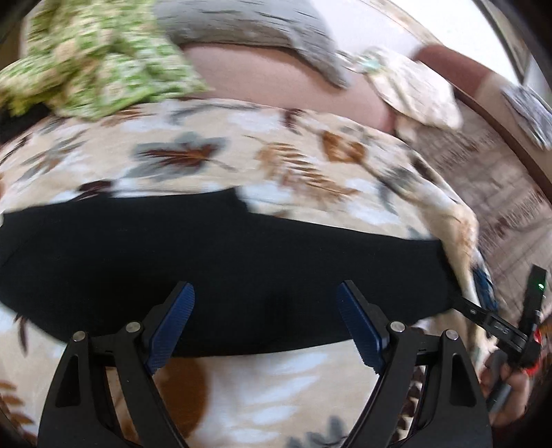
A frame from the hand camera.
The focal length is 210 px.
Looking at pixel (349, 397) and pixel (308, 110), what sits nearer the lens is pixel (349, 397).
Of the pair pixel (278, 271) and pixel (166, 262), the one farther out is pixel (278, 271).
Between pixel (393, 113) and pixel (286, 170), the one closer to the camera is pixel (286, 170).
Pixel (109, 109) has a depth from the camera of 28cm.
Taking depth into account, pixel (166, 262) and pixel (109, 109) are 35cm apart.
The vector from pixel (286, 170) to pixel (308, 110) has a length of 33cm.
